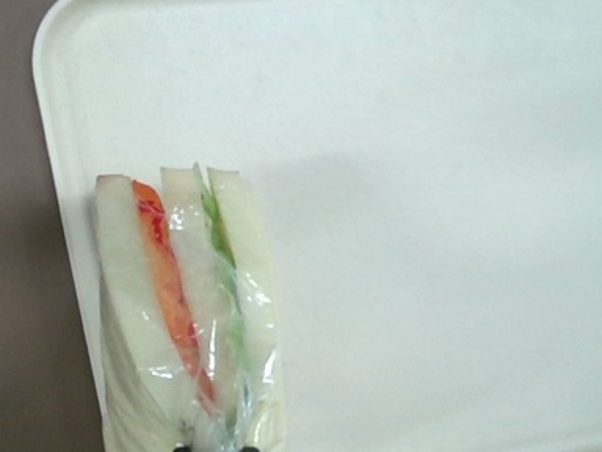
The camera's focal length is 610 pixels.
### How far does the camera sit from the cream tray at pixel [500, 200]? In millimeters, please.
309

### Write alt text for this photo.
A sandwich in clear wrapping lies on a white tray with rounded corners.

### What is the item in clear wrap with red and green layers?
a sandwich

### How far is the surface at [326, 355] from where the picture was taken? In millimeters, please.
305

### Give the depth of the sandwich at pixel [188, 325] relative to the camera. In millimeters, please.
173

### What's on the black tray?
The tray is white, not black; a wrapped sandwich is on it.

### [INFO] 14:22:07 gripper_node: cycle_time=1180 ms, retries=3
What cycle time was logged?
1180 ms

